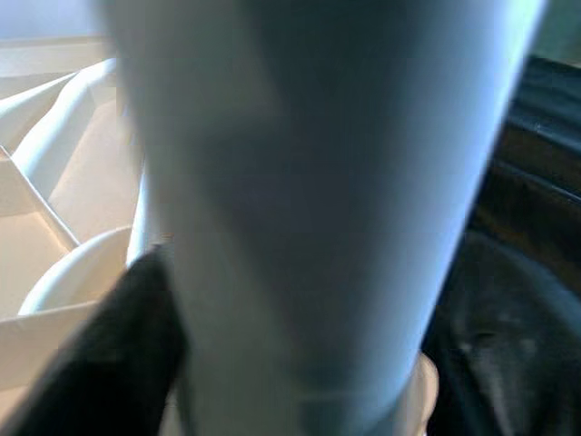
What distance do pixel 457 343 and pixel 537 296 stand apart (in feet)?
0.048

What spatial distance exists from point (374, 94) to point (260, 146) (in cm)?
1.9

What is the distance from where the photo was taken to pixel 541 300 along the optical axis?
0.057 metres

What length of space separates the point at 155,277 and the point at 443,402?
53mm

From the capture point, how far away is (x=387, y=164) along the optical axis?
60 millimetres

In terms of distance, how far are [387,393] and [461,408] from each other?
0.038 feet

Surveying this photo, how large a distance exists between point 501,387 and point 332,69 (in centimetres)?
5.5

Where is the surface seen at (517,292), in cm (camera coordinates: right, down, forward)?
(3.7, 1.3, 6.0)

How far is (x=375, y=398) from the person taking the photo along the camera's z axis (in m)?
0.061

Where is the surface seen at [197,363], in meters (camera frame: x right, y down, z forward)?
(-0.017, 0.027, 0.065)

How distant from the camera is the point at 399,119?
0.060 meters

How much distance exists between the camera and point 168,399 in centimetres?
6.3

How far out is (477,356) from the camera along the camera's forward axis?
6.1cm

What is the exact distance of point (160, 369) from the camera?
2.35 inches

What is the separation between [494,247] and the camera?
0.218 ft

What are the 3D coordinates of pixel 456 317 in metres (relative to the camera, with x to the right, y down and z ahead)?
(0.029, 0.018, 0.064)

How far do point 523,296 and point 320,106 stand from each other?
45 mm

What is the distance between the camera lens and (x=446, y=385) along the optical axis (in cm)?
6.1
